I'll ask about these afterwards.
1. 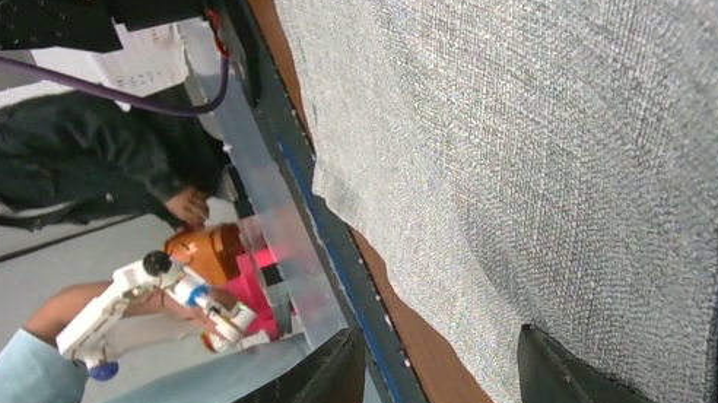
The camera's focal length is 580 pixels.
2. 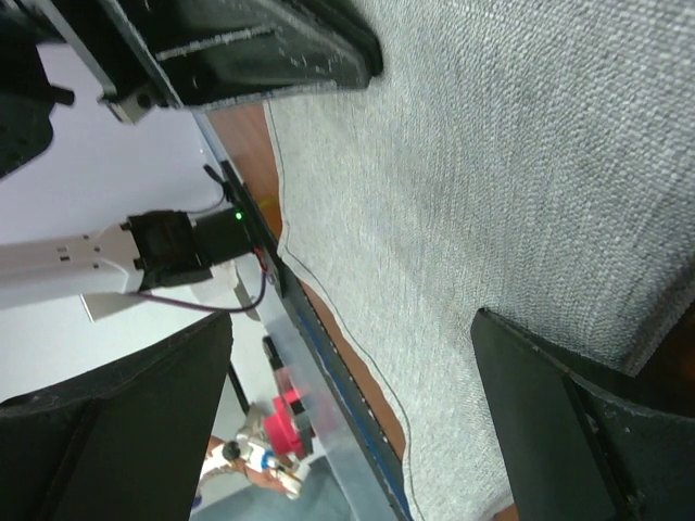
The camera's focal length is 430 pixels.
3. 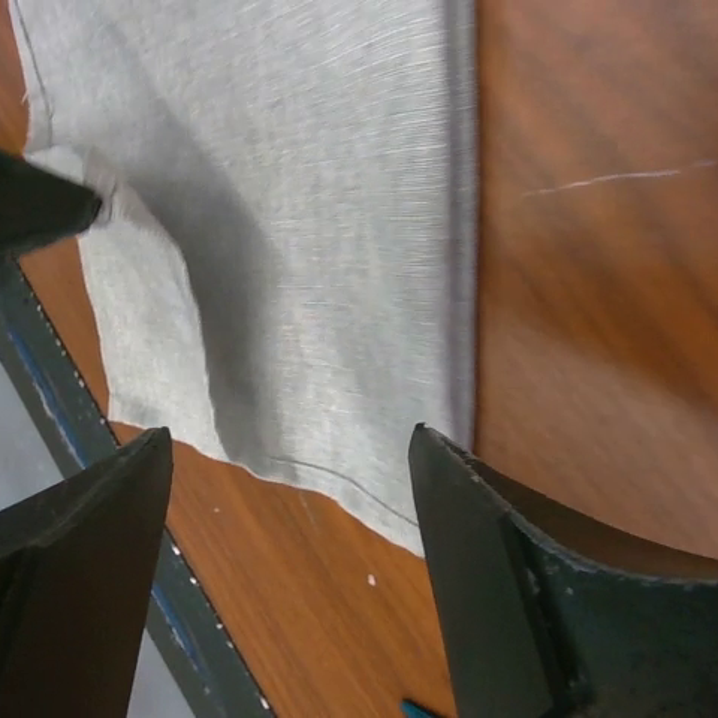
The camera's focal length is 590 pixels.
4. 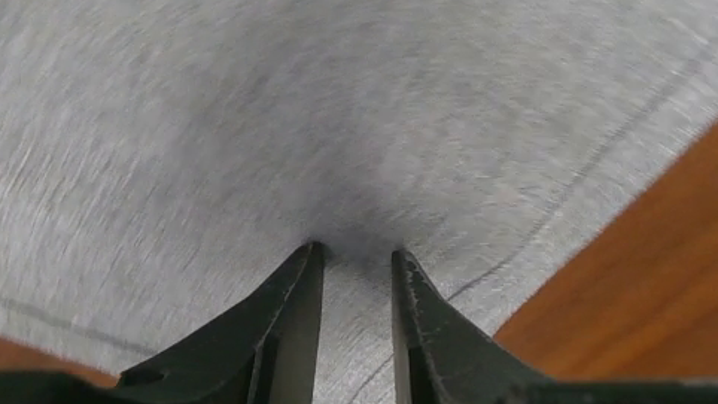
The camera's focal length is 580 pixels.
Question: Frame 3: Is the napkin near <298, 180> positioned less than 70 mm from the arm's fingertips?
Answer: Nope.

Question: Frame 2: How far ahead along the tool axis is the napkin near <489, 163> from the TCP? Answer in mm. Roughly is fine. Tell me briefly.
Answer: Around 16 mm to go.

